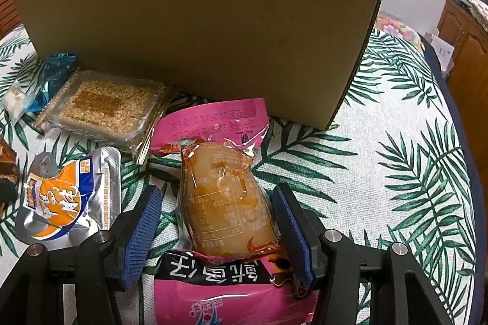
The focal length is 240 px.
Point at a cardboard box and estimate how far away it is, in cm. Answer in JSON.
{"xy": [223, 6], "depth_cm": 10.9}
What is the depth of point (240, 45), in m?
0.124
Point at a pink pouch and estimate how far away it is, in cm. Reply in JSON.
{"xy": [208, 307], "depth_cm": 6.7}
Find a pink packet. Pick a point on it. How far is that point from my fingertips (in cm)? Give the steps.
Where the fingertips would meet: pixel (218, 194), depth ≈ 12.9 cm
Pink packet: pixel (240, 122), depth ≈ 11.6 cm
Forward = object depth - fingertip depth = 11.6 - 12.9 = -1.3 cm
Right of the fingertips ≈ 1.1 cm
Down from the fingertips ≈ -3.9 cm
Total distance = sqrt(forward^2 + right^2 + down^2) = sqrt((-1.3)^2 + 1.1^2 + (-3.9)^2) = 4.3 cm
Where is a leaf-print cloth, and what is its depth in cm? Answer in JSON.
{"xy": [383, 177], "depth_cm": 12.7}
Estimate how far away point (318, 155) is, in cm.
14.0
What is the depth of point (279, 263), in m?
0.085
